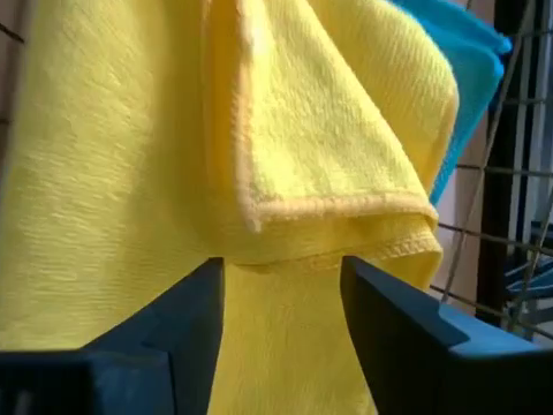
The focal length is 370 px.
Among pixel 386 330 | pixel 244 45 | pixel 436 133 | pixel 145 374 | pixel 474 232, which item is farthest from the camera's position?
pixel 474 232

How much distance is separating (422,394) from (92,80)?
11.5 cm

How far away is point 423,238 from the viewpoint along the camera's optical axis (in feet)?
0.422

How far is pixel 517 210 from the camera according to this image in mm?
271

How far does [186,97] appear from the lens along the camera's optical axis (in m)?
0.120

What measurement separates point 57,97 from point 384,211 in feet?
0.343

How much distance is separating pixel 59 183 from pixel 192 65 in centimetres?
5.5

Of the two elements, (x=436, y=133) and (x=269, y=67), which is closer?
(x=269, y=67)

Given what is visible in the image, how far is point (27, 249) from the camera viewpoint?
4.12 inches

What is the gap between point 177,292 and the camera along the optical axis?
7.8 centimetres

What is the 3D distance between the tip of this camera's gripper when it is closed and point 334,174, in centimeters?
3.4

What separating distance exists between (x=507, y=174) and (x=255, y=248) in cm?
22.2

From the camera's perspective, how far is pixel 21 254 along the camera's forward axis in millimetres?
104

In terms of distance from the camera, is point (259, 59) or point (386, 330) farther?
point (259, 59)

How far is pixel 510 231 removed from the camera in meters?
0.272

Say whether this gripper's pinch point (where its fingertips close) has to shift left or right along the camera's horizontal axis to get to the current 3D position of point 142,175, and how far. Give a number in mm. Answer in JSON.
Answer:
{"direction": "left", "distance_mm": 46}

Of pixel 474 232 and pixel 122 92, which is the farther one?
pixel 474 232

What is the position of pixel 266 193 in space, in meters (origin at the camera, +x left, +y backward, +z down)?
(0.003, -0.106, -0.004)

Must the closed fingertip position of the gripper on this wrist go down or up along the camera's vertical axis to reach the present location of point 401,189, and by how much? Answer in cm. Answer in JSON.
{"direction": "up", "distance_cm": 2.5}

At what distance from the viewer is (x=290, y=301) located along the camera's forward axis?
13.7cm

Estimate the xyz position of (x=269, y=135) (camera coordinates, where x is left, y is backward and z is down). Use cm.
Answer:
(0.2, -11.1, -2.1)

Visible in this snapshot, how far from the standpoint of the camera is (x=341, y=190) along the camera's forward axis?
0.378 feet

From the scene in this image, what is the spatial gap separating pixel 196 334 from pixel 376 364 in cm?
4.2

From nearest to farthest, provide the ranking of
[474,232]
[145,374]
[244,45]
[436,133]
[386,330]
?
[145,374]
[386,330]
[244,45]
[436,133]
[474,232]

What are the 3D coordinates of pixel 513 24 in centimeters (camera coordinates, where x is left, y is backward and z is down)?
(-15.0, -24.7, -11.6)

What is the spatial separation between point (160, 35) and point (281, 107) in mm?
45

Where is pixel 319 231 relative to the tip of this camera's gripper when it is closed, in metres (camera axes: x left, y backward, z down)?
(-0.011, -0.010, -0.012)
